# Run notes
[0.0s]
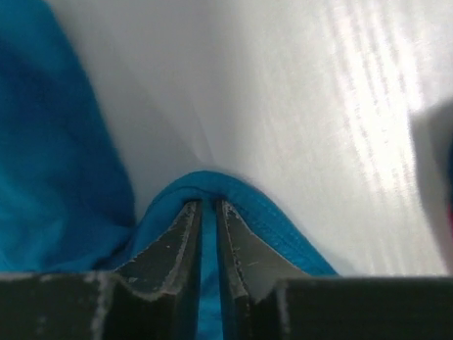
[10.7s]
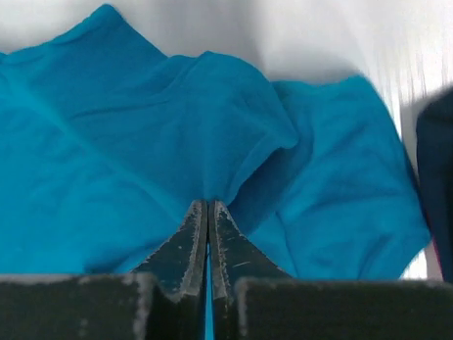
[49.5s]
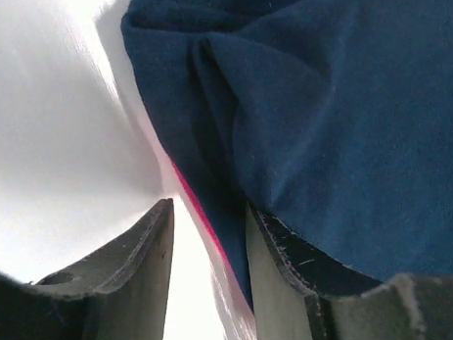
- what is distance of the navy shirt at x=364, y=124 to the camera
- ~0.162 metres.
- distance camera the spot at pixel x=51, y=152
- ~0.141 metres.
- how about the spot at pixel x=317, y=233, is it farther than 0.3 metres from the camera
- No.
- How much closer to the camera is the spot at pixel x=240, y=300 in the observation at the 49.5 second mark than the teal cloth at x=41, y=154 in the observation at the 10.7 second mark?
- 0.093 metres.
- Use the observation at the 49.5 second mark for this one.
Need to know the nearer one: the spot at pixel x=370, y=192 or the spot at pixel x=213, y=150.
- The spot at pixel x=213, y=150.
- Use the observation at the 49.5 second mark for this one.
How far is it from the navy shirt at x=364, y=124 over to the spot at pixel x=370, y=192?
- ~0.031 metres.
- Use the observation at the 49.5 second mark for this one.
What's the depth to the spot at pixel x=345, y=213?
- ~0.170 metres.
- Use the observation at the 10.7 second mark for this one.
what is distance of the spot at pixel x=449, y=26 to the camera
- ~0.207 metres.
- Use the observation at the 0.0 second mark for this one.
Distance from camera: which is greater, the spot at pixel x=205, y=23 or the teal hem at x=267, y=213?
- The teal hem at x=267, y=213.
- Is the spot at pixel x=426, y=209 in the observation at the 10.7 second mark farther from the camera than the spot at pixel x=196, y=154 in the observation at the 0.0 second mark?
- Yes.
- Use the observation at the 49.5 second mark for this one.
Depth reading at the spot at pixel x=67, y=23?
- ~0.130 metres.
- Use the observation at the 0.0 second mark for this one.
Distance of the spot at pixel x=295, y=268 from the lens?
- ~0.081 metres.
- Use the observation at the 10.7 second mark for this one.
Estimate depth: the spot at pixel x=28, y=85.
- ~0.256 metres.
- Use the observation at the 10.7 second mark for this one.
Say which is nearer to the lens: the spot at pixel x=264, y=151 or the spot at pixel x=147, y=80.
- The spot at pixel x=264, y=151.
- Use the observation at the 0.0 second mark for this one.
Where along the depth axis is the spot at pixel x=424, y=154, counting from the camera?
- ~0.138 metres.
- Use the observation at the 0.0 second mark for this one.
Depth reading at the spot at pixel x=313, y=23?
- ~0.125 metres.
